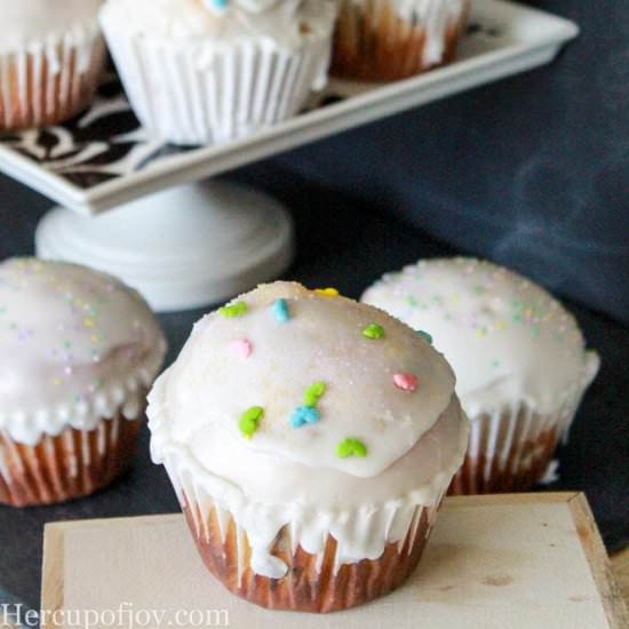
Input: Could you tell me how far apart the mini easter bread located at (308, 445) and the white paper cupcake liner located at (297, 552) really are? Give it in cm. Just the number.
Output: 3.2
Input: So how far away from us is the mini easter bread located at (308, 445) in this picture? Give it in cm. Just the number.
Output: 41.2
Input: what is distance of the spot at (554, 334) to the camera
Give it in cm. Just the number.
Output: 55.6
